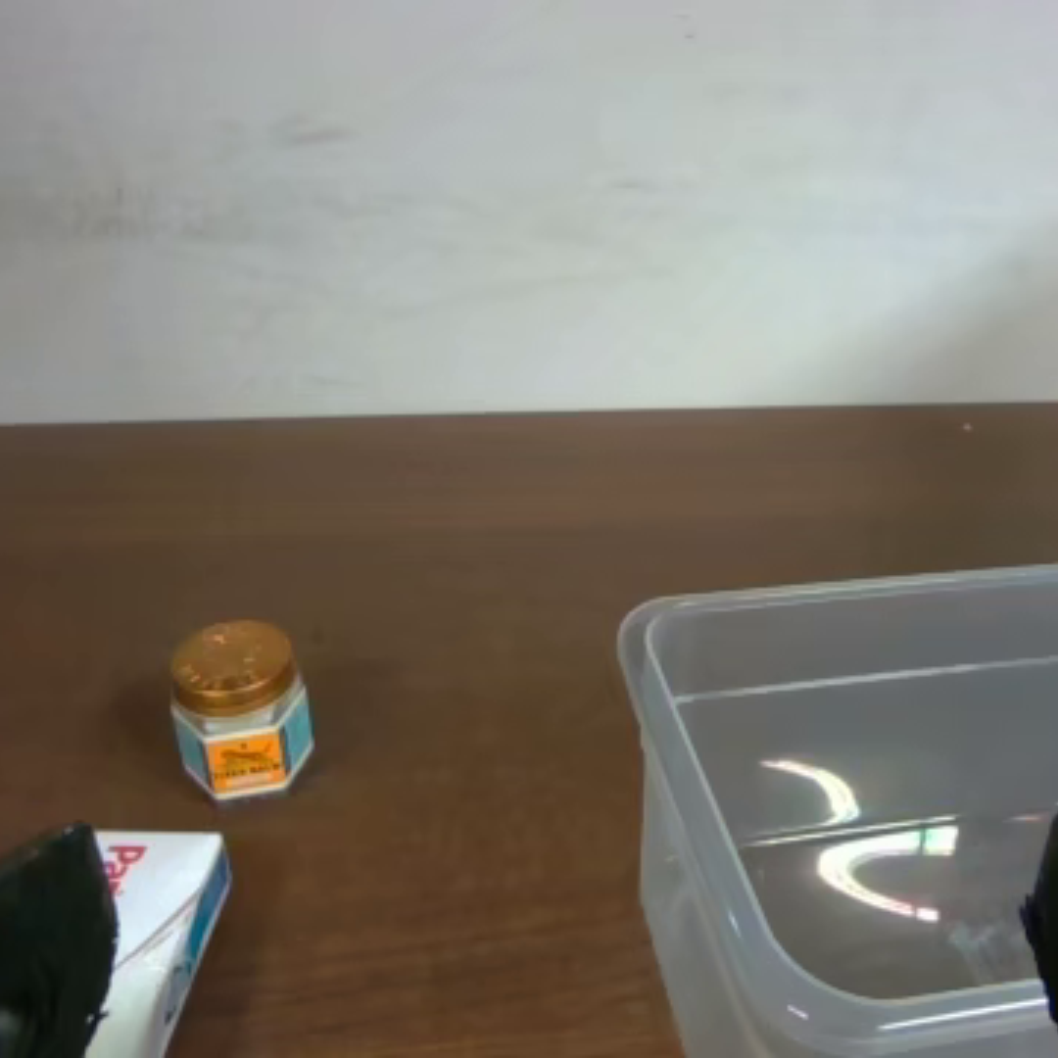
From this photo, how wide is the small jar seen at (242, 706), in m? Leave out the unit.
0.042
